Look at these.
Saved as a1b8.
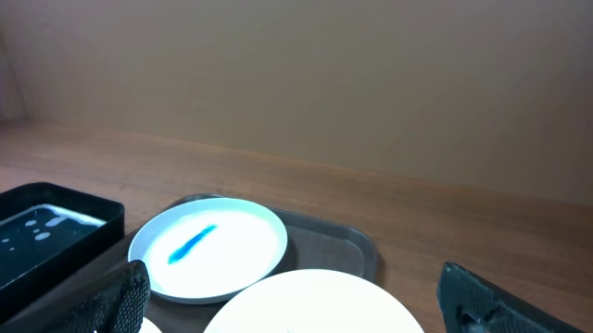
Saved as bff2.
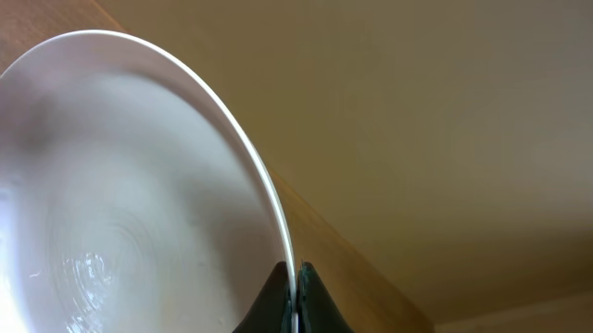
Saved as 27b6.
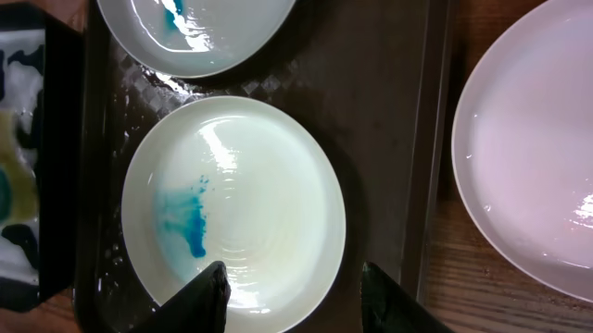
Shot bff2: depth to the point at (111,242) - 13.0 centimetres
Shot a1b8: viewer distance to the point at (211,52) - 62.0 centimetres
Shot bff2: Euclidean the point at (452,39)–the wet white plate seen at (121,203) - 48.6 centimetres
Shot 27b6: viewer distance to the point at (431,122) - 20.6 centimetres
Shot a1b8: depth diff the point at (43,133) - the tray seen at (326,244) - 33.2 centimetres
